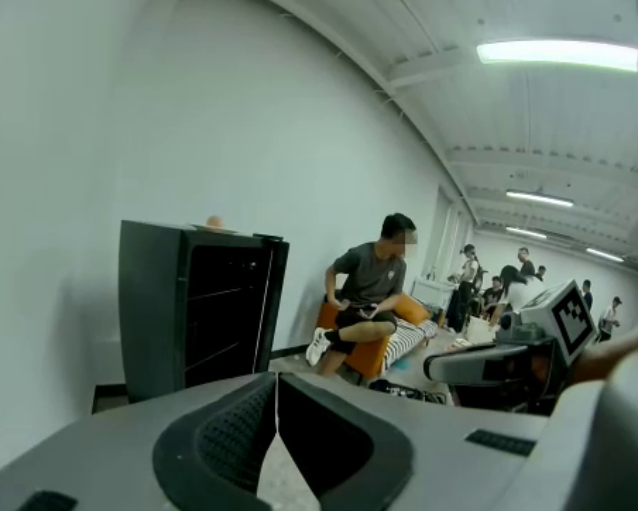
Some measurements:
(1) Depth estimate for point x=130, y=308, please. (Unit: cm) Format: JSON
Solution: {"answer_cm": 48.9}
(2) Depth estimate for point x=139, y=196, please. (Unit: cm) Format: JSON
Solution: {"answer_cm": 82.5}
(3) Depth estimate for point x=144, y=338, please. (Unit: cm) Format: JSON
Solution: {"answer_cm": 46.2}
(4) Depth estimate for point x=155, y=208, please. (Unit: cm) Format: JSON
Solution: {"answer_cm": 90.0}
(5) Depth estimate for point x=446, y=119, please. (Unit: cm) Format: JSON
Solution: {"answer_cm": 248.6}
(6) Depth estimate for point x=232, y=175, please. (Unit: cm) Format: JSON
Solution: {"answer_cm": 118.2}
